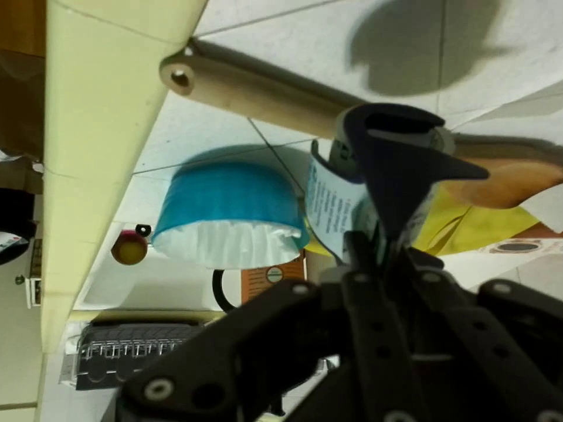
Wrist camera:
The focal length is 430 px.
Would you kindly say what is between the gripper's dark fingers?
A container with a printed white label is between the gripper's fingers.
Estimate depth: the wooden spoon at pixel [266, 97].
That's 21.1 centimeters.
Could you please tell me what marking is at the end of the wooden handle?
A round hole
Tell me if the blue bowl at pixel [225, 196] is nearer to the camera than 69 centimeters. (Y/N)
Y
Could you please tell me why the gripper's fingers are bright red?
The gripper's fingers are not red; they are dark, close to black.
